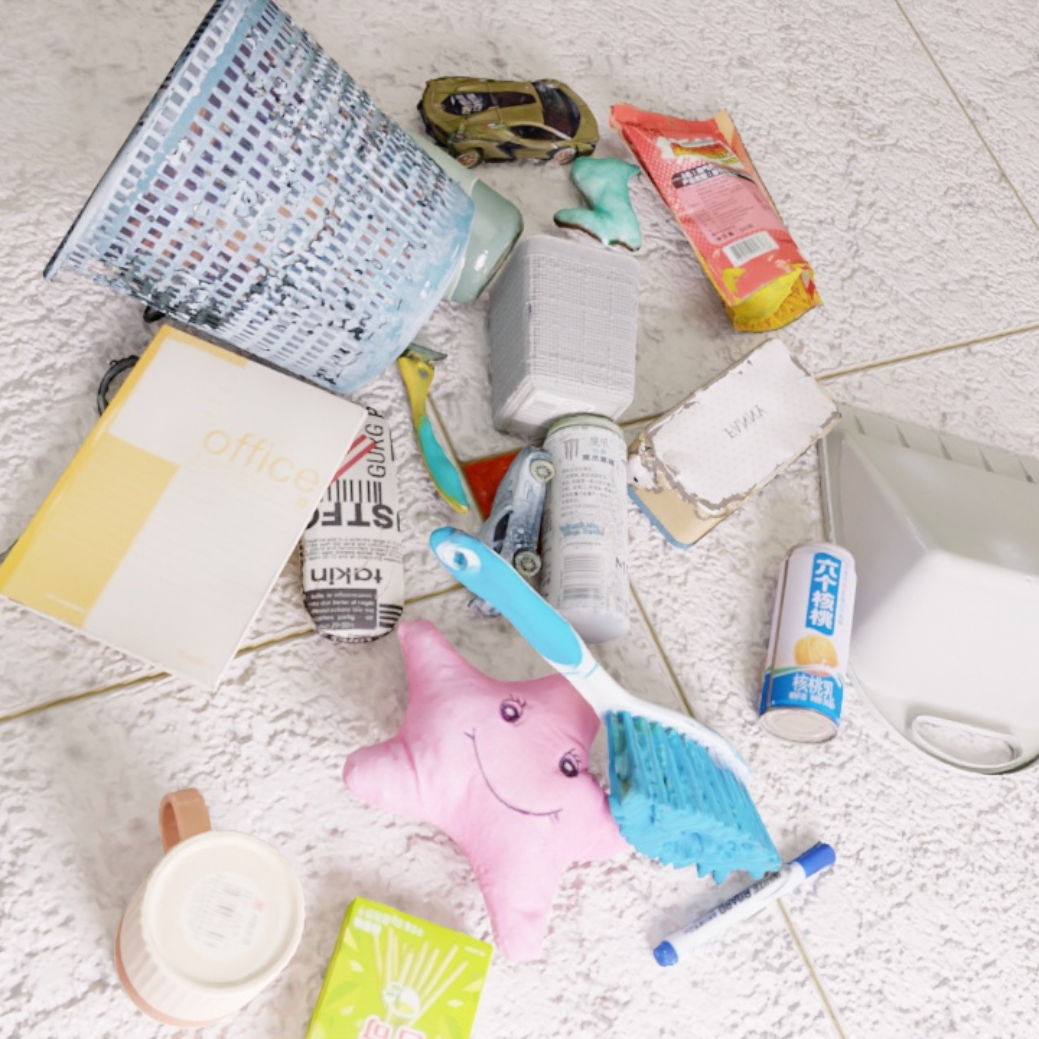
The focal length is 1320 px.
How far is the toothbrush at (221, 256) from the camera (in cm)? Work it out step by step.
Edge pixels: (210, 154), (210, 332)
Physical size across the view ≈ 12.2 cm
Apparent size = 332 - 154 = 178 px
Distance from the camera = focal length × physical size / apparent size = 1320 × 12.2 / 178 = 90.5 cm
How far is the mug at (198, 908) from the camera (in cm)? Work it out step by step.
Edge pixels: (242, 832), (175, 1027)
Physical size across the view ≈ 10.4 cm
Apparent size = √((242 - 175)² + (1027 - 832)²) = 206 px
Distance from the camera = focal length × physical size / apparent size = 1320 × 10.4 / 206 = 66.6 cm
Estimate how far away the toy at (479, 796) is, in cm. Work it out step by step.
Edge pixels: (404, 621), (622, 855)
Physical size across the view ≈ 18.8 cm
Apparent size = √((622 - 404)² + (855 - 621)²) = 320 px
Distance from the camera = focal length × physical size / apparent size = 1320 × 18.8 / 320 = 77.5 cm
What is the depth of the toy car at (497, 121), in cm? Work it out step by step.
Edge pixels: (422, 121), (596, 121)
Physical size across the view ≈ 13.6 cm
Apparent size = 596 - 422 = 174 px
Distance from the camera = focal length × physical size / apparent size = 1320 × 13.6 / 174 = 103.2 cm
